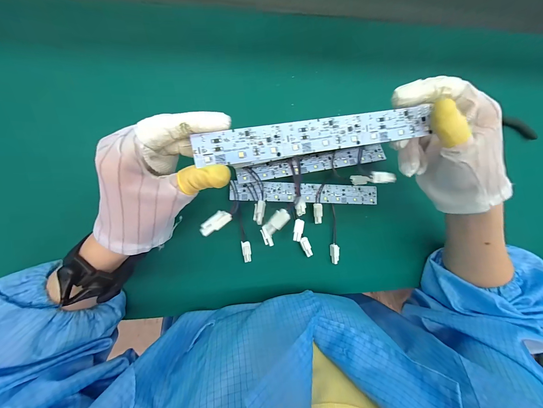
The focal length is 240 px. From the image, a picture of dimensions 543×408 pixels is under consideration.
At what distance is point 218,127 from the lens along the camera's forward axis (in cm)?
16.1

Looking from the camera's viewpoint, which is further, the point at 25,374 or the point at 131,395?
the point at 25,374

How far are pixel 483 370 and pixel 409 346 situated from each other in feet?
0.24

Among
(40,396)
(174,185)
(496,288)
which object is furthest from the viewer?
(496,288)

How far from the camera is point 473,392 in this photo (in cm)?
21.3

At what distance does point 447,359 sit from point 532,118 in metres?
0.61

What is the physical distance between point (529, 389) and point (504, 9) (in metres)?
0.73

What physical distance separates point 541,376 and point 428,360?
0.09m

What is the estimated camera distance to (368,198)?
1.033 ft

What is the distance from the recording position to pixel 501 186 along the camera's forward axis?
0.677ft

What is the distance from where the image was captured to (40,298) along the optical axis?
8.21 inches

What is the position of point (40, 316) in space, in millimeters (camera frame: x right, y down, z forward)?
(-201, 98, 205)

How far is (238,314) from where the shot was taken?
25.4cm

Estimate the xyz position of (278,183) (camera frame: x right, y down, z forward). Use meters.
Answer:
(0.009, -0.027, 0.299)

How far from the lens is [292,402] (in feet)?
0.48

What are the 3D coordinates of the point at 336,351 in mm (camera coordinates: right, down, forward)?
(60, 135, 216)

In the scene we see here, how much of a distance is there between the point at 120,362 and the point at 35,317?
9.3 cm

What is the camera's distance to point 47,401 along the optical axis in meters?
0.19

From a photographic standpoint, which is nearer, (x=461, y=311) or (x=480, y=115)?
(x=480, y=115)

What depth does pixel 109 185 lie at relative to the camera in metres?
0.16

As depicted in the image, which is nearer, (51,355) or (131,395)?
(131,395)

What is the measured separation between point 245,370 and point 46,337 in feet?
0.59

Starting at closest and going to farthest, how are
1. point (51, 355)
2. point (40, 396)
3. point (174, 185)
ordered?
point (174, 185) → point (40, 396) → point (51, 355)
